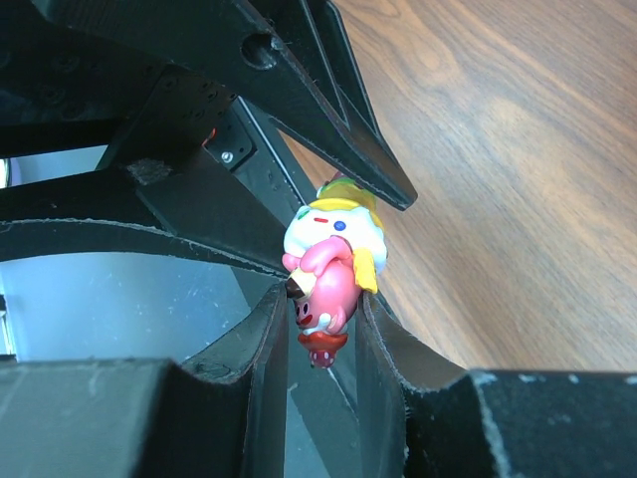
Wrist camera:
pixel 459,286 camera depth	34.6 centimetres
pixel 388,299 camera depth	37.1 centimetres
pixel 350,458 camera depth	35.2 centimetres
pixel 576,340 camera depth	30.2 centimetres
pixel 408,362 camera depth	7.5 centimetres
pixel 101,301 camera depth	53.1 centimetres
